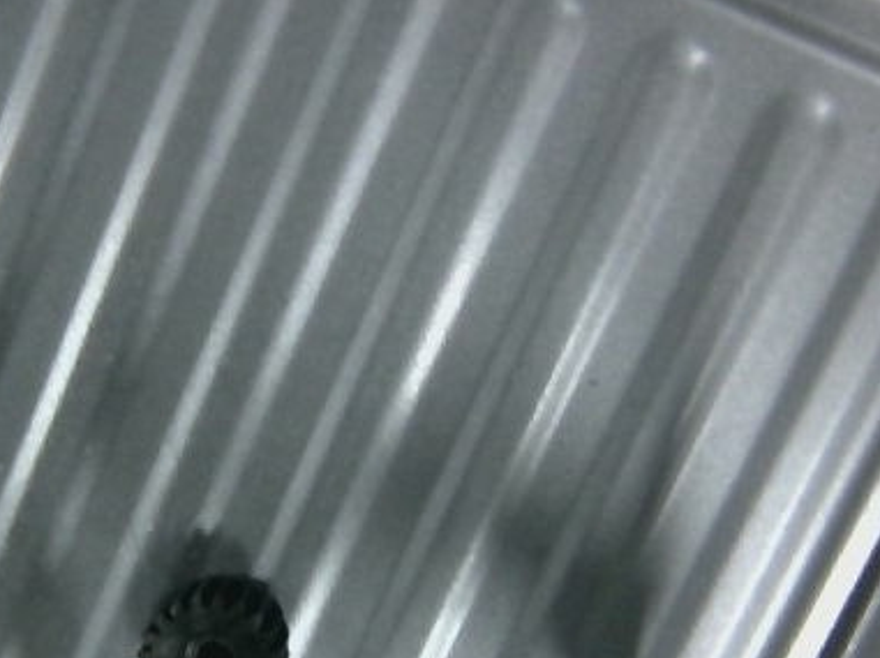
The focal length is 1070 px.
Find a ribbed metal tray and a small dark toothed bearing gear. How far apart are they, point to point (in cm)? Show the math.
Ribbed metal tray: at (504, 259), depth ≈ 15.8 cm
Small dark toothed bearing gear: at (211, 652), depth ≈ 15.7 cm
Offset in the image plane ≈ 7.2 cm
Depth offset = 15.8 − 15.7 = 0.1 cm
Total distance = √(offset in the image plane² + depth offset²) = √(7.2² + 0.1²) = 7.2 cm
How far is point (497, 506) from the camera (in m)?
0.162
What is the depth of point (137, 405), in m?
0.164
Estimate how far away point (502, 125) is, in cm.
15.5
